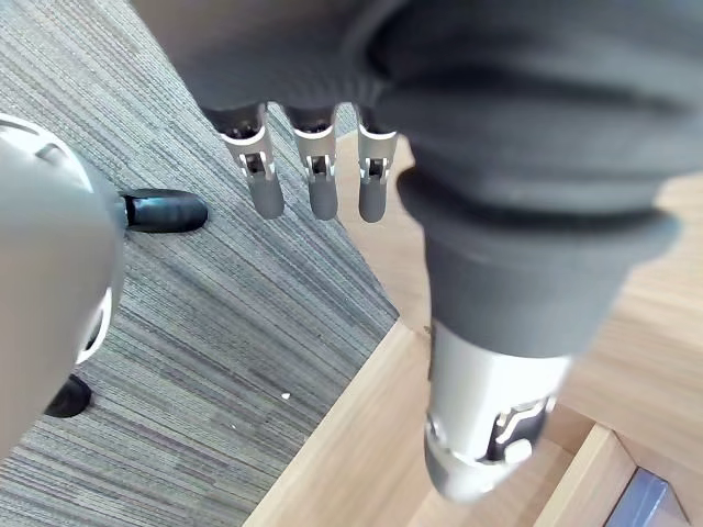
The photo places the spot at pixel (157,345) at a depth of 57.5 cm.
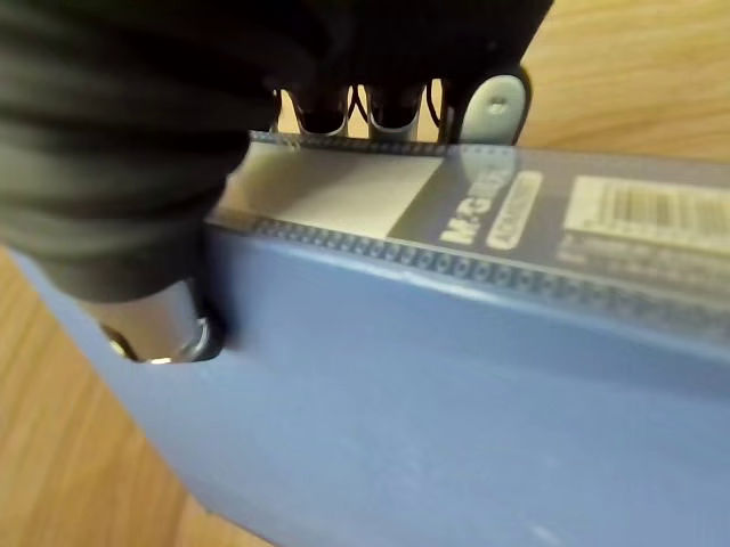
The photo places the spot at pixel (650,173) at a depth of 6.9 cm.
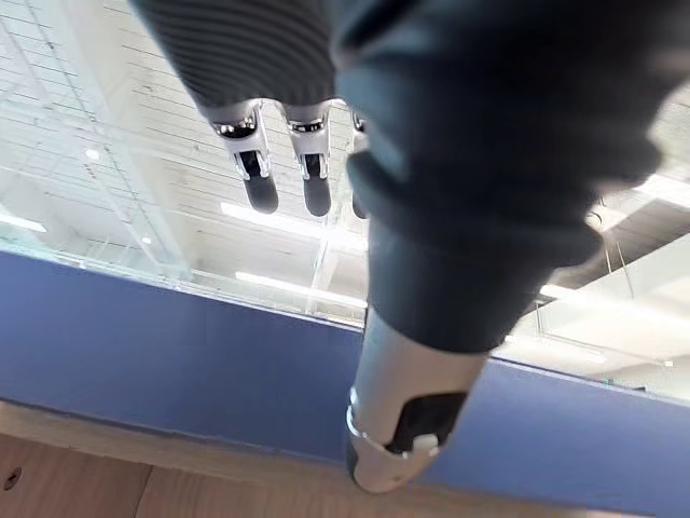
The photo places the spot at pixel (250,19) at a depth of 6.2 cm.
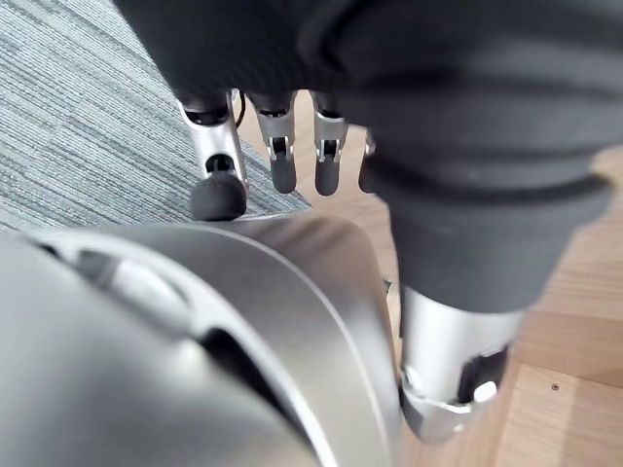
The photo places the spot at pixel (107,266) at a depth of 6.8 cm.
